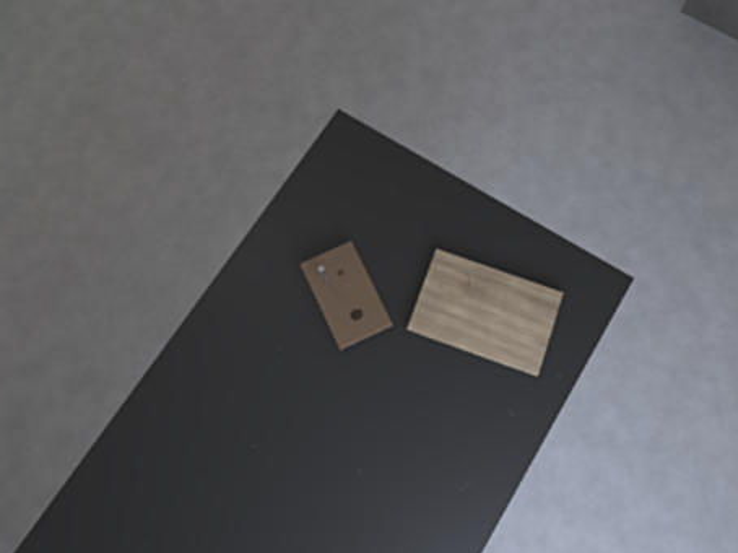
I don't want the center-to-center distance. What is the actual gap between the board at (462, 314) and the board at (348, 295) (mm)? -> Roughly 25 mm.
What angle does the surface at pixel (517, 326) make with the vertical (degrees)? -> Roughly 90°.
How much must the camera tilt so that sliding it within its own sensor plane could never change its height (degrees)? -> Roughly 17°.
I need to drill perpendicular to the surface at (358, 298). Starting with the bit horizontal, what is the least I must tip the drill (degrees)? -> Roughly 90°.
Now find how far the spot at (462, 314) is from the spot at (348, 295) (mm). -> Roughly 184 mm.
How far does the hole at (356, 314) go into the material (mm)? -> Roughly 12 mm.
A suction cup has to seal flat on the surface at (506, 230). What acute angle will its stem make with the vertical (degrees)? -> Roughly 0°.
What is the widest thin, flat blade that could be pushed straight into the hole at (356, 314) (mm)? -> Roughly 21 mm.
